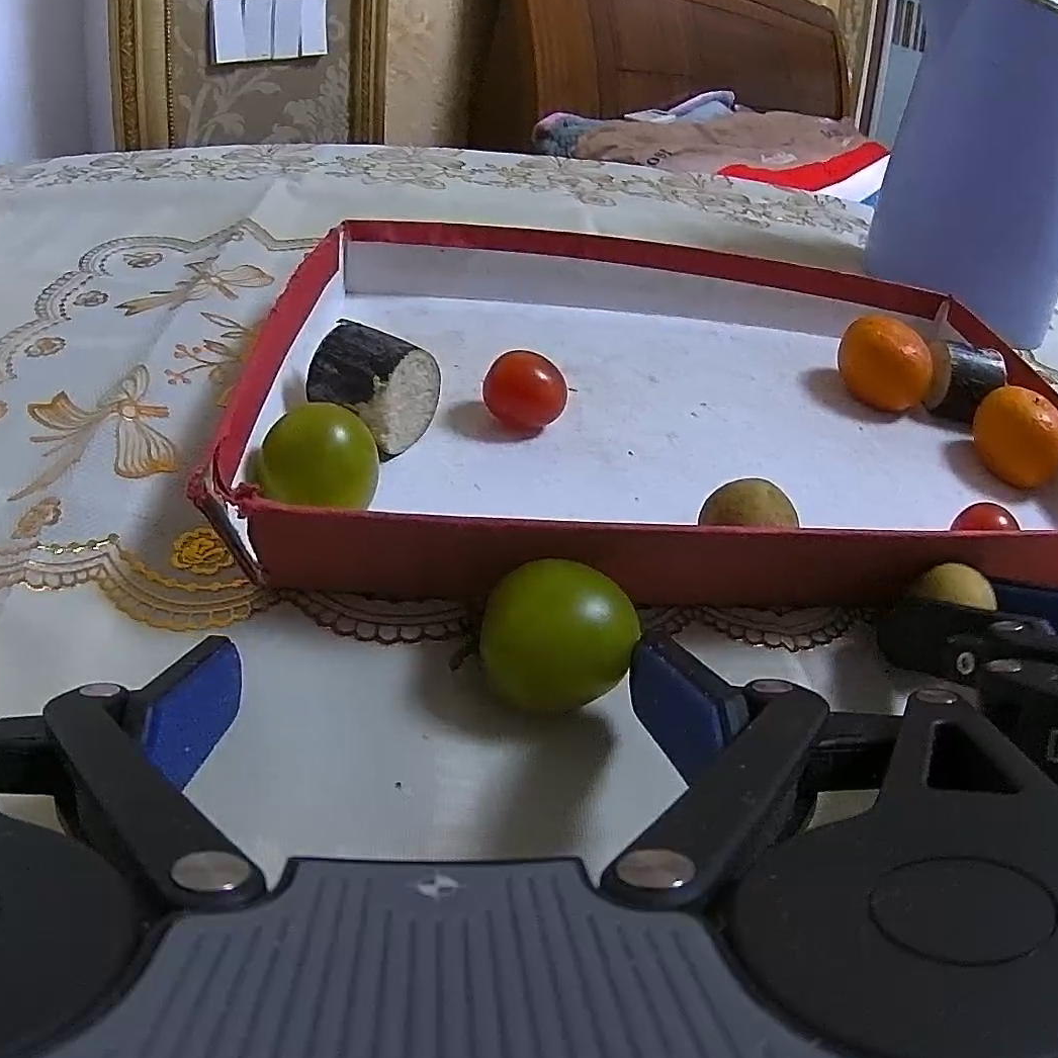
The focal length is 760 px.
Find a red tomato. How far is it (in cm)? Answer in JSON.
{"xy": [523, 389], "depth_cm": 23.8}
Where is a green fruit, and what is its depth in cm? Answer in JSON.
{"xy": [556, 626], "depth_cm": 14.8}
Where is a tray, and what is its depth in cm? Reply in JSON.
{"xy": [697, 361], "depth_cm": 30.0}
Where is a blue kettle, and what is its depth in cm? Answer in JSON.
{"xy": [989, 201], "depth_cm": 34.5}
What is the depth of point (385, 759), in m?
0.150
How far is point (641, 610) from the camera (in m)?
0.186
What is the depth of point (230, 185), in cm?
48.3
